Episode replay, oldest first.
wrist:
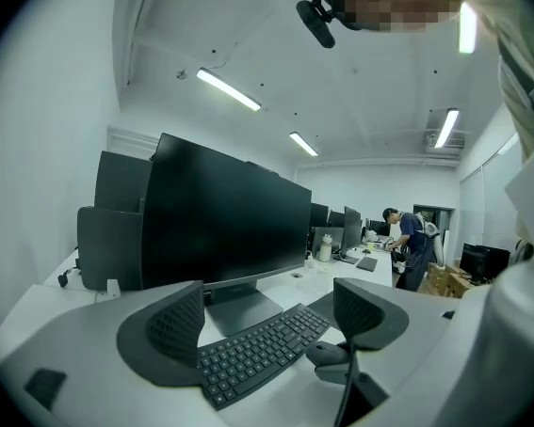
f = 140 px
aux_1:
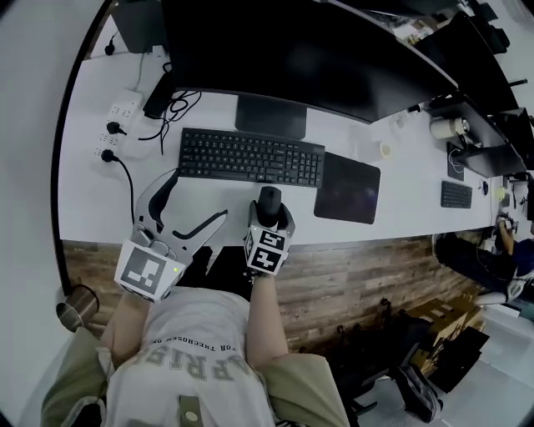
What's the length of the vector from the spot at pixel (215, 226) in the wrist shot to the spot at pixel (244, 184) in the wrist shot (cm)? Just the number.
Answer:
13
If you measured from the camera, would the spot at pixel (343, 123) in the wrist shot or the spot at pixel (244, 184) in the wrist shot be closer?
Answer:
spot at pixel (244, 184) in the wrist shot
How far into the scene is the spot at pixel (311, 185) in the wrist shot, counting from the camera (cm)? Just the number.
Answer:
474
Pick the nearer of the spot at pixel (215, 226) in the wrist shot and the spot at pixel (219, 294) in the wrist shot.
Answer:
spot at pixel (215, 226) in the wrist shot
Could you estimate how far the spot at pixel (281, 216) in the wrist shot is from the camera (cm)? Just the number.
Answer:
46
